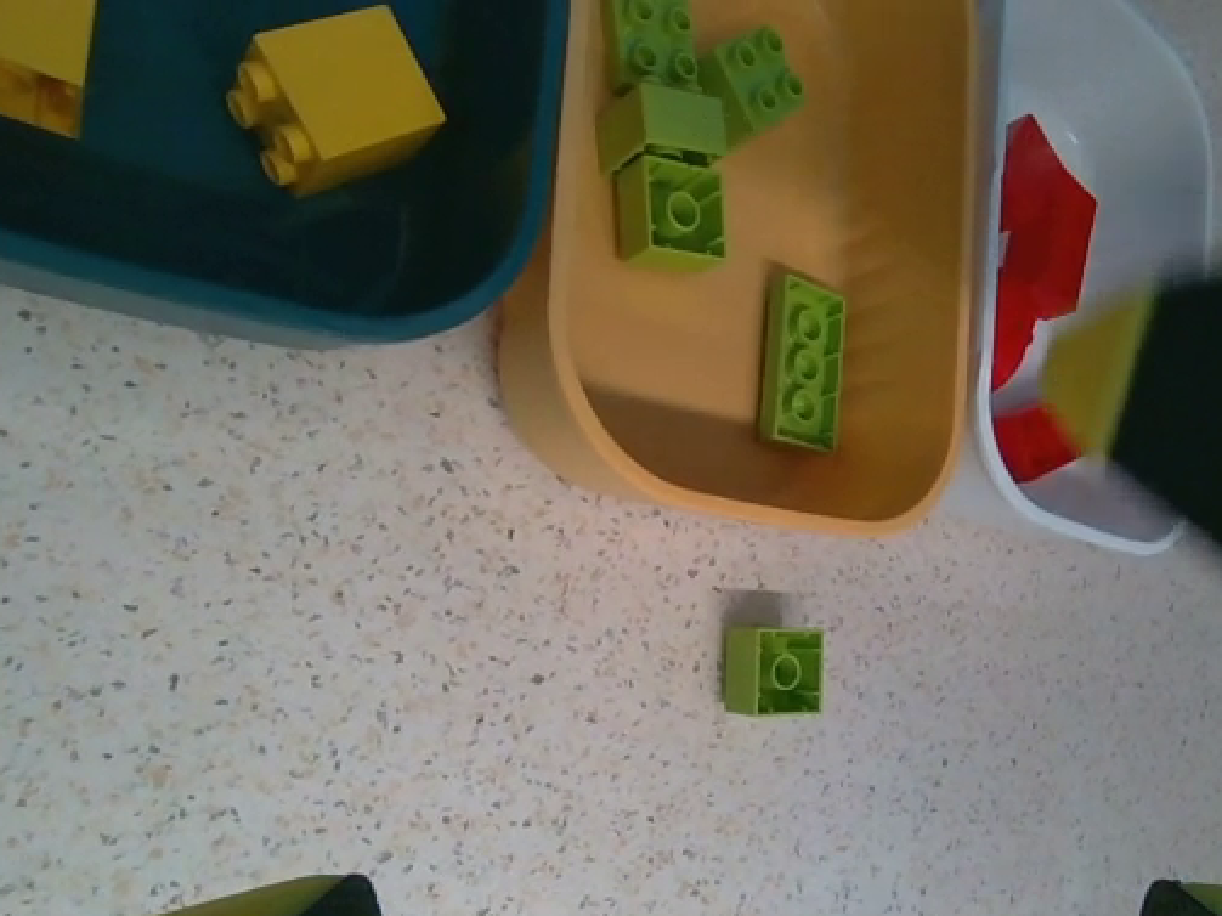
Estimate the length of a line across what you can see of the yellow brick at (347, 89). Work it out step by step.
Physical span: about 4.7 cm
Edges: (257, 134), (414, 56)
Span in the image = sqrt((414 - 257)^2 + (134 - 56)^2) = 175 px
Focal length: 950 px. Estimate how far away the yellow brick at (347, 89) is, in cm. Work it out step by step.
Distance = focal length * physical span / span in the image = 950 * 4.7 / 175 = 25.5 cm
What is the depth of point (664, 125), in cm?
30.5
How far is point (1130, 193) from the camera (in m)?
0.49
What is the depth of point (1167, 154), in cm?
47.7
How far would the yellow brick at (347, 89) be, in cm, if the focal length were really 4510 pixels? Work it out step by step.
Distance = focal length * physical span / span in the image = 4510 * 4.7 / 175 = 121.1 cm
